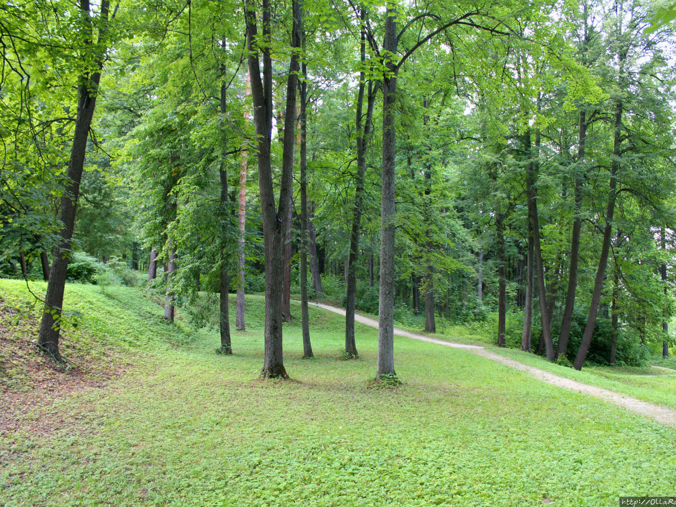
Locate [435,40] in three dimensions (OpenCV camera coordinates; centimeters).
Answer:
(201, -437, 820)

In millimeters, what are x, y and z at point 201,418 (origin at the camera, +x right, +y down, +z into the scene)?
(-1825, 2205, 5439)

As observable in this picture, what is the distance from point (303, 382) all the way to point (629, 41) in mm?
13210

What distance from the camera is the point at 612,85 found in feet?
37.4

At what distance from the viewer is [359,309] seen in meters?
25.5

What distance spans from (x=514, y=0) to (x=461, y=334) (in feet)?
55.5

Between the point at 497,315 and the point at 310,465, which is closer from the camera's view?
the point at 310,465

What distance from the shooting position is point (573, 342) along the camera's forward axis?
16.9 m

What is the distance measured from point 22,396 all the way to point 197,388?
243 cm

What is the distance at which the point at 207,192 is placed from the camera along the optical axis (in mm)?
11315

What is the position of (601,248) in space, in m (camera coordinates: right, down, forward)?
(10.14, -0.18, 15.18)

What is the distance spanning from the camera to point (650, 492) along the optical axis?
345 cm

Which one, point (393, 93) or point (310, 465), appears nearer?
point (310, 465)

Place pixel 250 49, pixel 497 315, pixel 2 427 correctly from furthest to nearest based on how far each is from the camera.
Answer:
pixel 497 315, pixel 250 49, pixel 2 427

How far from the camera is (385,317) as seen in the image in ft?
24.1

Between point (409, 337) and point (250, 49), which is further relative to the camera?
point (409, 337)

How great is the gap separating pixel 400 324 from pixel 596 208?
1211 centimetres

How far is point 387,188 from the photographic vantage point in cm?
759

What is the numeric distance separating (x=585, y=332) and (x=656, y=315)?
3941 mm

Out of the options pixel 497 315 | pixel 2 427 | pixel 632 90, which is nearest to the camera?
pixel 2 427

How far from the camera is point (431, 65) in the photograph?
32.3 feet

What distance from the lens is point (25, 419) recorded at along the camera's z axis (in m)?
4.93

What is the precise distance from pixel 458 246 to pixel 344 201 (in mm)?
12514
